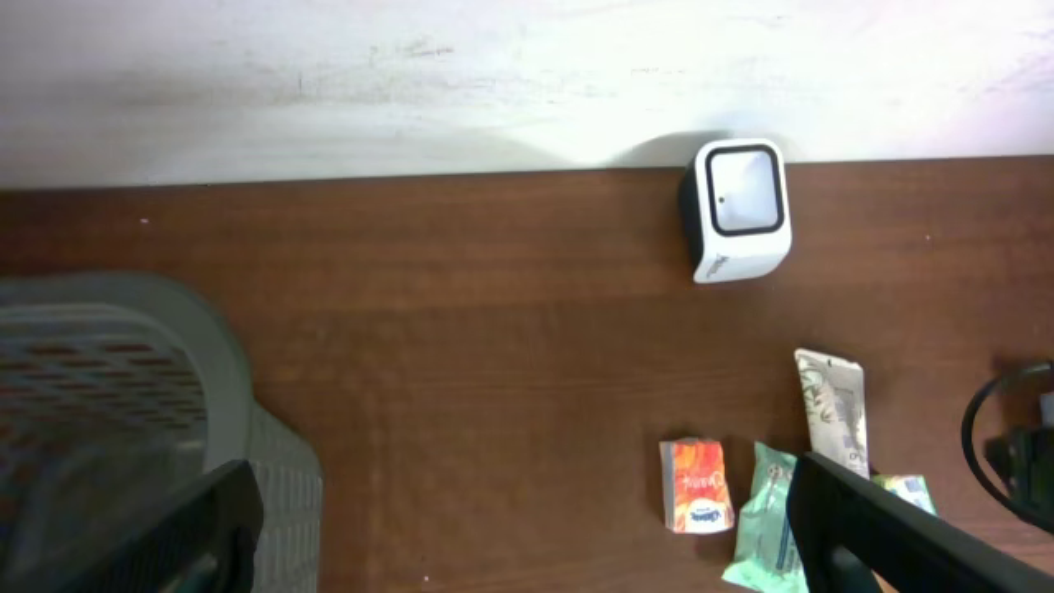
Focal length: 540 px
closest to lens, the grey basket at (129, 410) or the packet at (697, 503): the grey basket
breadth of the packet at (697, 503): 2.1 in
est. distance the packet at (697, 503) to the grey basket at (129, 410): 17.9 in
